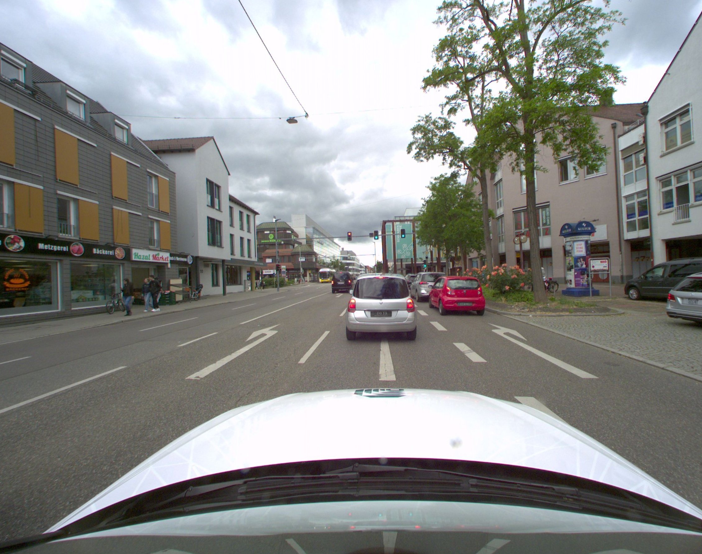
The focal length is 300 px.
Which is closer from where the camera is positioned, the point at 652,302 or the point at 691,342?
the point at 691,342

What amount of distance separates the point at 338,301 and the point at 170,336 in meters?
9.96

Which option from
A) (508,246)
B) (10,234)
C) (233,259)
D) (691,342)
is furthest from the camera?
(233,259)

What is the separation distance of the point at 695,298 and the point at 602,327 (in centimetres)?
234

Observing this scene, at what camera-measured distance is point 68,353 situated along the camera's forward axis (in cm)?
703

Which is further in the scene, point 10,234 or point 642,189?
point 642,189

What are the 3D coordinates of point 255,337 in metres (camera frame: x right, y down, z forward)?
(-2.32, 1.46, 7.75)

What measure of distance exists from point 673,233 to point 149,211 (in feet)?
103

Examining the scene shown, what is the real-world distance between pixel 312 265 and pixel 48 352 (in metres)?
66.9

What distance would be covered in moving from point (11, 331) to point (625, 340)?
1840 cm

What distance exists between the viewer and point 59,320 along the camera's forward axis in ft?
46.4

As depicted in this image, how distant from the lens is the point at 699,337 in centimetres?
614

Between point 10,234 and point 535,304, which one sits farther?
point 10,234

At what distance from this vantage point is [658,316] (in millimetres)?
9068

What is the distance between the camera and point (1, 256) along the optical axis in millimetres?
12190

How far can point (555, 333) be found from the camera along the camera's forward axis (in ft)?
24.0

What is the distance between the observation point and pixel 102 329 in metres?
11.3

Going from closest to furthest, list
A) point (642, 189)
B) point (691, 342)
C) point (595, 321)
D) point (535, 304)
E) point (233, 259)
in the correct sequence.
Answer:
point (691, 342)
point (595, 321)
point (535, 304)
point (642, 189)
point (233, 259)

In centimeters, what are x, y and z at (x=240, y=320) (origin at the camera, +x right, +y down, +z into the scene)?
(-376, 148, 1088)

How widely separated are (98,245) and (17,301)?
3899mm

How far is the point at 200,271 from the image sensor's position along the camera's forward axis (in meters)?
29.5

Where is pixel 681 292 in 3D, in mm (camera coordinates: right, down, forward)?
(8938, 398, 7488)

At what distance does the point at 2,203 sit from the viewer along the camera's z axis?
12.7 m
